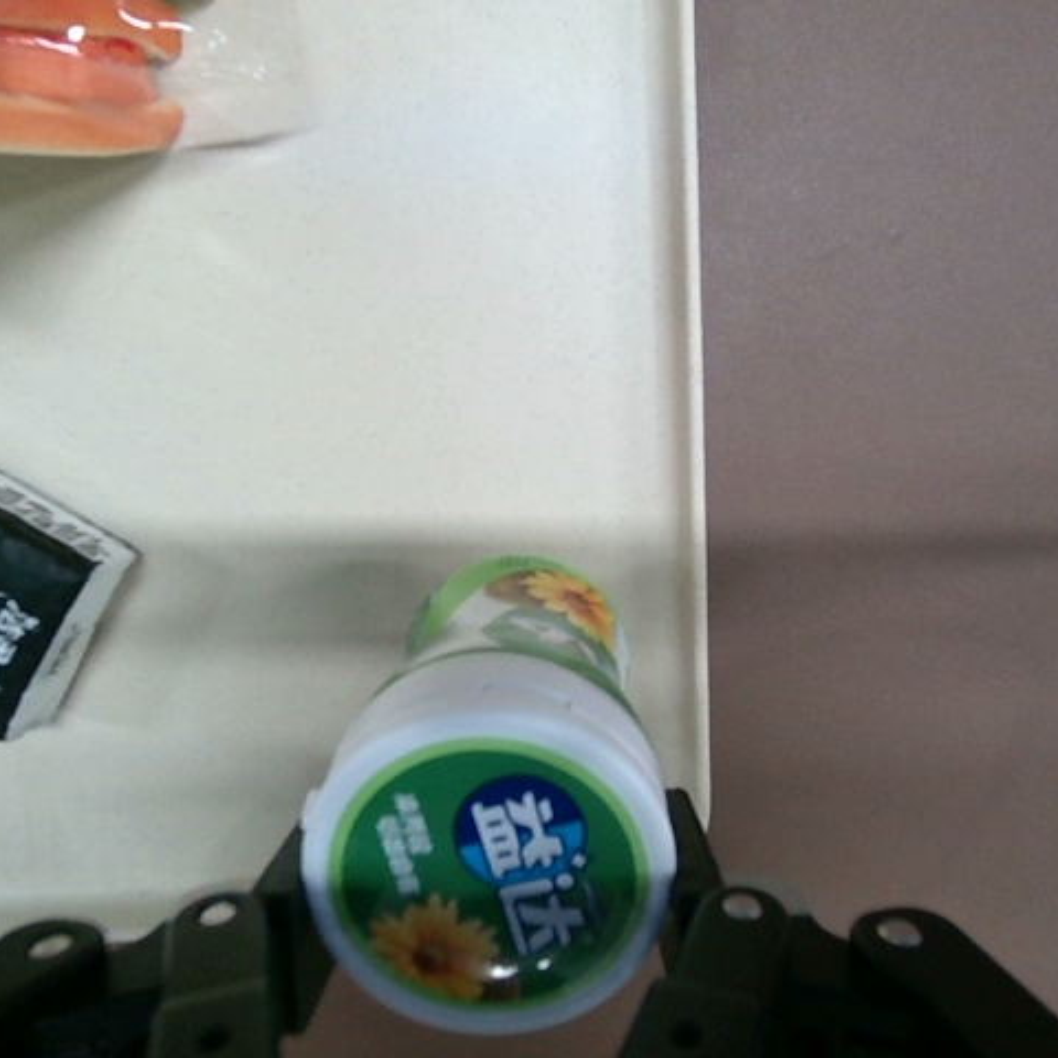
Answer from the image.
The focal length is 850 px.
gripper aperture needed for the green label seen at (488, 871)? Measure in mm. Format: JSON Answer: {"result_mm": 44}
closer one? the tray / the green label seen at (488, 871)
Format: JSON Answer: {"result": "green label"}
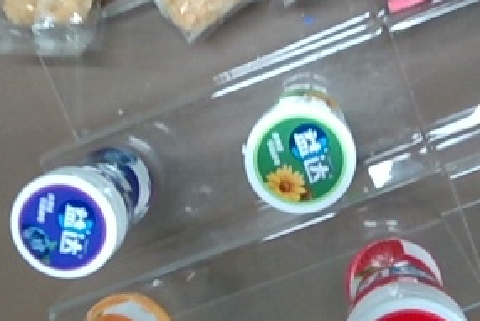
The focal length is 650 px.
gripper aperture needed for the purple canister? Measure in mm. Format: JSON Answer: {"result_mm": 51}
